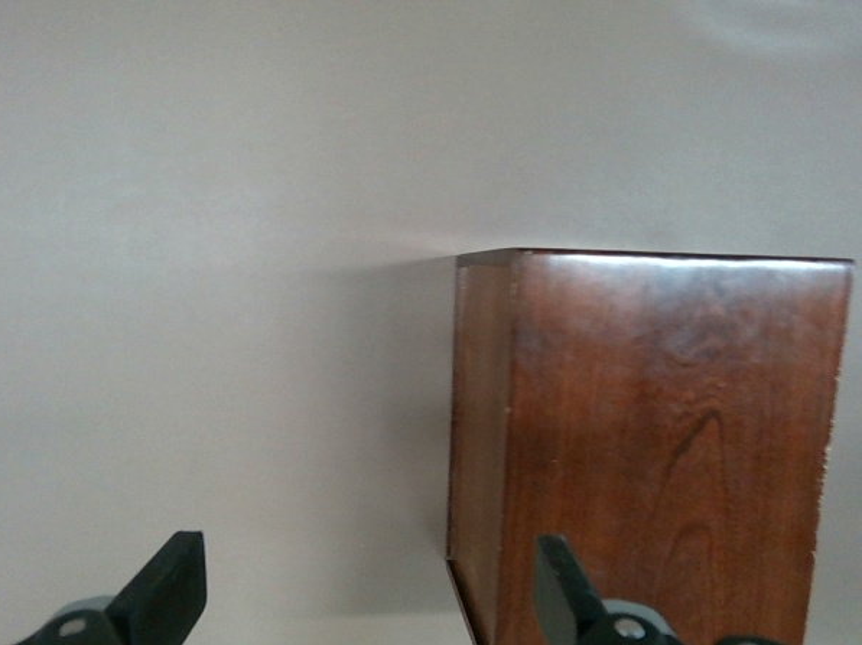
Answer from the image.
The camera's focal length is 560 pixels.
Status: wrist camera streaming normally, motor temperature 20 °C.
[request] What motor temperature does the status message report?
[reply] 20 °C
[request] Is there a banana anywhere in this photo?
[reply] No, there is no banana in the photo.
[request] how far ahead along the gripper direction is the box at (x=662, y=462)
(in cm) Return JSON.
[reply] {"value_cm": 24.9}
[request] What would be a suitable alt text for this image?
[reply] A glossy reddish-brown wooden box-shaped object stands against a plain pale surface, with two black gripper fingers at the bottom edge.
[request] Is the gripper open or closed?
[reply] Open
